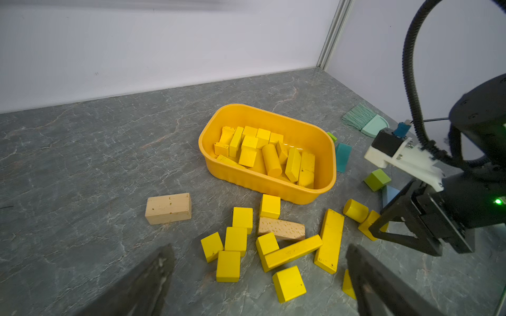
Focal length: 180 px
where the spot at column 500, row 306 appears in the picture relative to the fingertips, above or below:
below
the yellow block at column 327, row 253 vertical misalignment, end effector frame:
6.1 in down
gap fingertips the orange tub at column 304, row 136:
13.0 in
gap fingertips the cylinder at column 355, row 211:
10.9 in
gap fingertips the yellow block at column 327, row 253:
8.7 in
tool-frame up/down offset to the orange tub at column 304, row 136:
2.1 in down
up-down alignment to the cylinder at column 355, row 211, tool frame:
5.2 in down
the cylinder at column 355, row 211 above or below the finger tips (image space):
above
